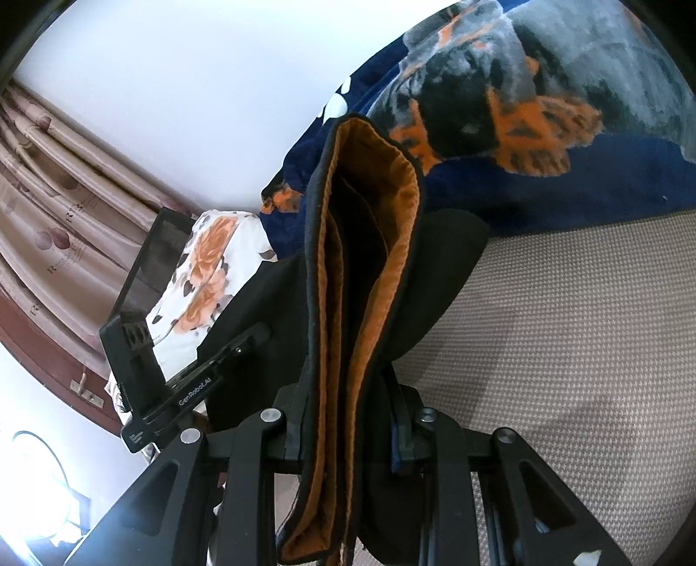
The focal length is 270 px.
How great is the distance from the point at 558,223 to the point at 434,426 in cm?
17.3

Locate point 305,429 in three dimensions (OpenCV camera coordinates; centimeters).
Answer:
(-1.2, 4.1, 7.3)

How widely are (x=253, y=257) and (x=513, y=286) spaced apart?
1.733 feet

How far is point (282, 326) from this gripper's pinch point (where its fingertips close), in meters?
0.134

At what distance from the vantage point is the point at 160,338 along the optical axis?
48.8 centimetres

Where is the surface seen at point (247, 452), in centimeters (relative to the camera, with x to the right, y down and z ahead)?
(-2.6, 4.2, 5.8)

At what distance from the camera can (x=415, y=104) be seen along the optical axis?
0.172m

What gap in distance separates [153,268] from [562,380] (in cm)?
101.7

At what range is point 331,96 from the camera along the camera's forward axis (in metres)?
0.324

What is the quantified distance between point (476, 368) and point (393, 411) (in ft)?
0.334

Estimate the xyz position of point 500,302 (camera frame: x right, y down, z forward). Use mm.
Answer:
(108, 7, 164)

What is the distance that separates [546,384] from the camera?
11.1 cm

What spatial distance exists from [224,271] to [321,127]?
39.5cm

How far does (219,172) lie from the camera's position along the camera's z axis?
0.599 m

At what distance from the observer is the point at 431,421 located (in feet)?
0.240

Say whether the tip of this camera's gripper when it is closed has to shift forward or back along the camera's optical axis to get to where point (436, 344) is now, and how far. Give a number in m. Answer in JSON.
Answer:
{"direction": "forward", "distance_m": 0.061}

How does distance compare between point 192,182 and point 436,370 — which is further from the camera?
point 192,182

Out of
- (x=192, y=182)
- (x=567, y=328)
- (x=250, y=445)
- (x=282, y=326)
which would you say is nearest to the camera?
(x=250, y=445)

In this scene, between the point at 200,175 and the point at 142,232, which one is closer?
the point at 200,175

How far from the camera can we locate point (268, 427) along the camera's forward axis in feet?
0.232

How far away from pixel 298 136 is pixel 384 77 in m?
0.239

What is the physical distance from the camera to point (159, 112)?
42.9 centimetres

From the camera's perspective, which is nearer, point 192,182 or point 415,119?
point 415,119

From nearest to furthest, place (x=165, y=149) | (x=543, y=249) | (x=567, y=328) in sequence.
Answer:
(x=567, y=328) < (x=543, y=249) < (x=165, y=149)

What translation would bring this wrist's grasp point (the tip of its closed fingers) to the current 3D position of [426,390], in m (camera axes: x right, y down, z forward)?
(0.056, 0.033, 0.046)

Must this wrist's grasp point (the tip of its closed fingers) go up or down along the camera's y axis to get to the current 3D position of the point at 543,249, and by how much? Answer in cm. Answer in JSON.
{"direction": "up", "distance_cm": 6.8}

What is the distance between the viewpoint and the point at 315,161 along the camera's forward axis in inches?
14.21
